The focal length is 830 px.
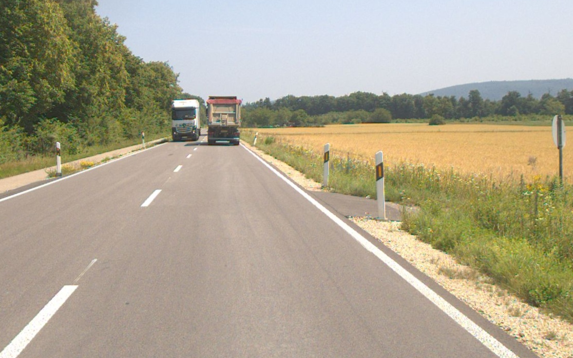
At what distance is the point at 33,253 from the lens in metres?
10.1

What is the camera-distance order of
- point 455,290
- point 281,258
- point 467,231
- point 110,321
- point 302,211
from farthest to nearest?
point 302,211, point 467,231, point 281,258, point 455,290, point 110,321

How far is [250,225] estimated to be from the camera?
12.8 m

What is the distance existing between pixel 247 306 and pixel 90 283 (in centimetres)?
179

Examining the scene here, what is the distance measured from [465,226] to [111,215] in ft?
20.0

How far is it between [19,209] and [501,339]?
462 inches

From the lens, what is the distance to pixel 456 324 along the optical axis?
672 cm

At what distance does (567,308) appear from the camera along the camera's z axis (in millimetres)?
7619

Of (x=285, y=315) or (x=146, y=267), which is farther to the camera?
(x=146, y=267)

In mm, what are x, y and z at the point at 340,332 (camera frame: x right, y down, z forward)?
(395, 1084, 6288)

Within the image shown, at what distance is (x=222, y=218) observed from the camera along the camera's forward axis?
1372cm

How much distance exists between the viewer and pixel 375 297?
757cm

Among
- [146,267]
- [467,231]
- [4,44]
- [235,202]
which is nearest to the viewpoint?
[146,267]

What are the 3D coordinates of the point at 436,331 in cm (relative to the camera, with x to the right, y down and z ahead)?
(112, 109, 641)

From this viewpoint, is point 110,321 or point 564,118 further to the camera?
point 564,118

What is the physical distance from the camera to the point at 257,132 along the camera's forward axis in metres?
64.5

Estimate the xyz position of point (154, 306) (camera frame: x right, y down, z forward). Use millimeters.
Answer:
(-1122, 1038, 7088)

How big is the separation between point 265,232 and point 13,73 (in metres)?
33.9

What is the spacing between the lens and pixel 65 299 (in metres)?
7.22

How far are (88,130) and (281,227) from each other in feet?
175

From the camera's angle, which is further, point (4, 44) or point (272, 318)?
point (4, 44)

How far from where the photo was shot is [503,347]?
6.02m

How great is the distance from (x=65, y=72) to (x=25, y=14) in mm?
3892
